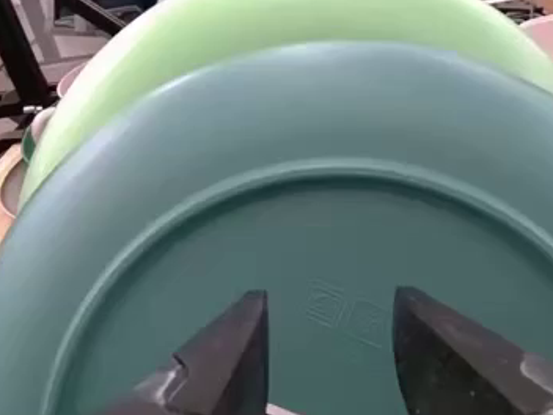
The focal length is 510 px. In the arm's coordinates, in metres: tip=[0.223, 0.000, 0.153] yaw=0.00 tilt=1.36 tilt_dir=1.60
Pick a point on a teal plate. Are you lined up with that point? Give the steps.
Teal plate: pixel (332, 172)
Where the gripper would land if lowered straight down: (328, 318)
Gap right in the picture: about 0.004 m
Gap up in the picture: about 0.012 m
Picture right, in the arm's axes = (cos(yaw), sin(yaw)) = (cos(0.00), sin(0.00)) = (1.000, 0.000)
Picture up, in the arm's axes = (-sin(yaw), cos(yaw)) = (0.000, 1.000)
Move = gap right * picture right + gap up * picture up = 0.004 * (1.000, 0.000) + 0.012 * (0.000, 1.000) = (0.004, 0.012) m
New position = tip + move = (0.223, 0.000) + (0.004, 0.012) = (0.227, 0.012) m
Distance to move = sqrt(0.004^2 + 0.012^2) = 0.013 m
Lined up (within 0.02 m)? 0.013 < 0.02, so yes
